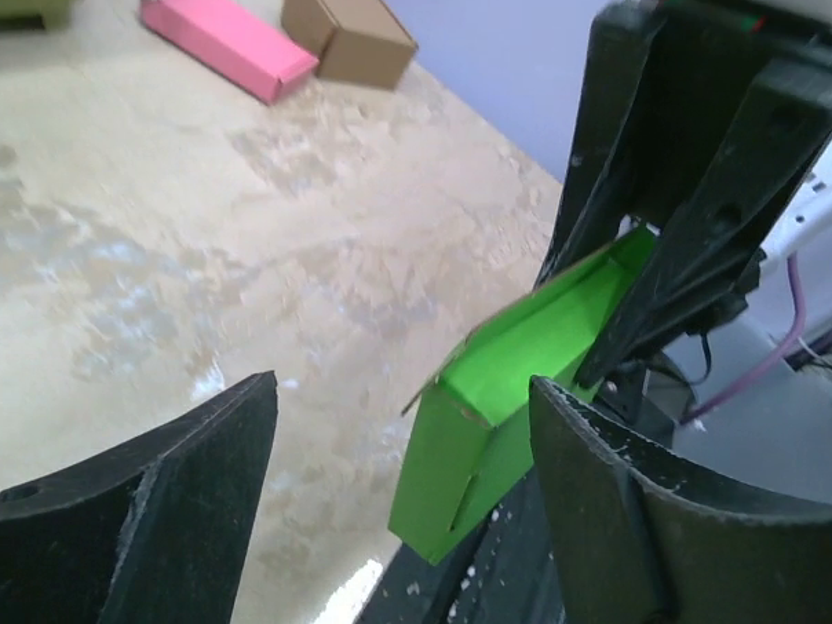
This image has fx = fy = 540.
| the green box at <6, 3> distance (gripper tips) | 42 centimetres |
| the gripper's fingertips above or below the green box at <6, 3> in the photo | below |
